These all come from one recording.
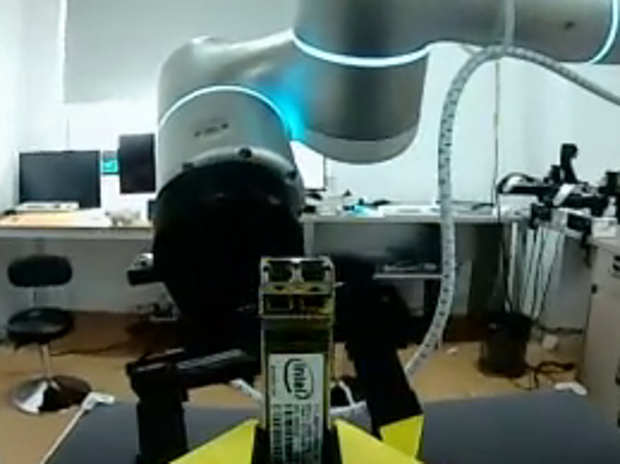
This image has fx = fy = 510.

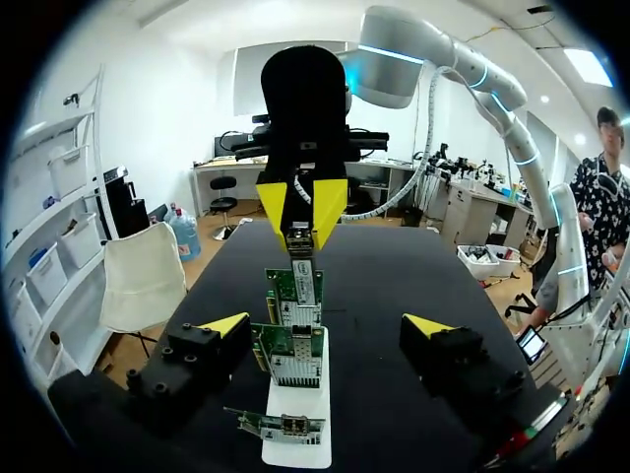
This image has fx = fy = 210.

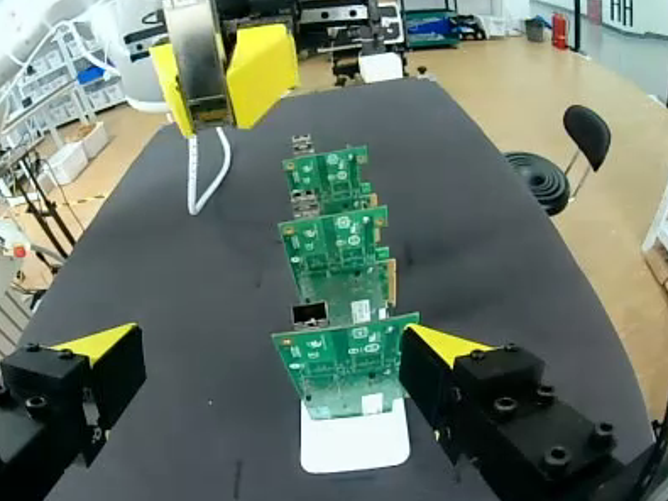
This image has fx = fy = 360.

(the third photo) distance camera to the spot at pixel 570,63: 2.66 metres
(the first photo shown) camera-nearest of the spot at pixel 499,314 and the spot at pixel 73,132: The spot at pixel 499,314
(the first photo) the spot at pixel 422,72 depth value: 0.34 metres
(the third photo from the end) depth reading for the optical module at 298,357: 0.11 metres
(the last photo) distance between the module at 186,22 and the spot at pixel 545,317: 0.35 metres
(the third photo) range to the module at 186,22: 0.08 metres
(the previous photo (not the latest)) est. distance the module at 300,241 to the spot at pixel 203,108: 3.24 metres
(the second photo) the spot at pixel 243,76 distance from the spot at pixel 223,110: 0.63 metres
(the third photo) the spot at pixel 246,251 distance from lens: 0.42 metres
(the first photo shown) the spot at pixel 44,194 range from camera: 2.88 metres
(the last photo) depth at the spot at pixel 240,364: 0.31 metres
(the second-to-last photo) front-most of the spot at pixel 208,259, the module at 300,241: The module at 300,241
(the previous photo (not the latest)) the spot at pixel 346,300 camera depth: 0.39 metres
